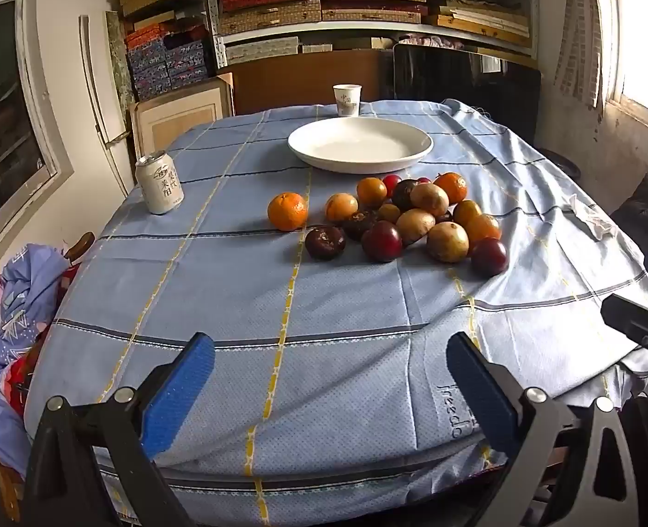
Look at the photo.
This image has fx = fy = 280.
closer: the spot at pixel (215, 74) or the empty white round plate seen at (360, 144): The empty white round plate seen at (360, 144)
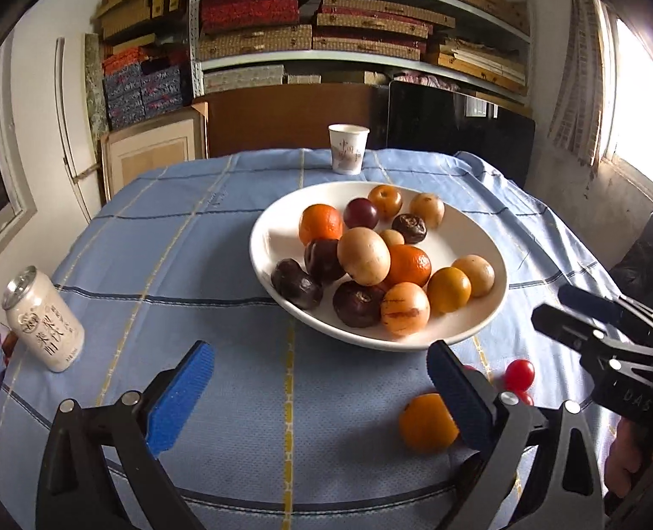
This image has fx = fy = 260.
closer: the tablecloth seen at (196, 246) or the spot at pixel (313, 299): The spot at pixel (313, 299)
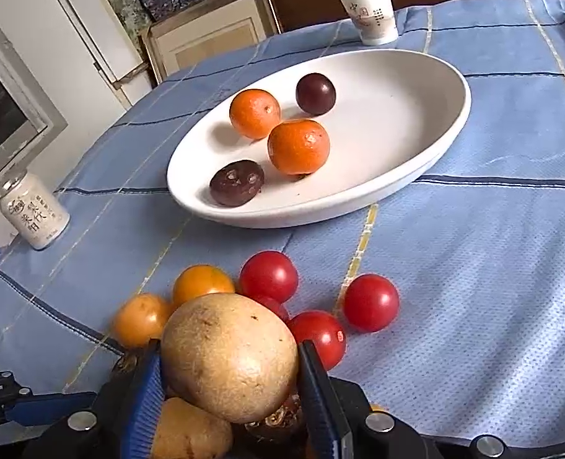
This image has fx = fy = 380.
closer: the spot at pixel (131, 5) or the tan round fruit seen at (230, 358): The tan round fruit seen at (230, 358)
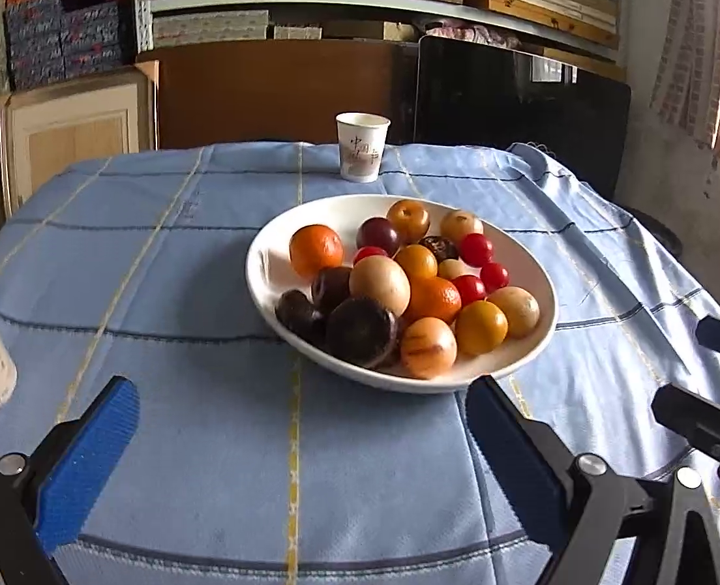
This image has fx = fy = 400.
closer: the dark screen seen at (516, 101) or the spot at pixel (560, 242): The spot at pixel (560, 242)
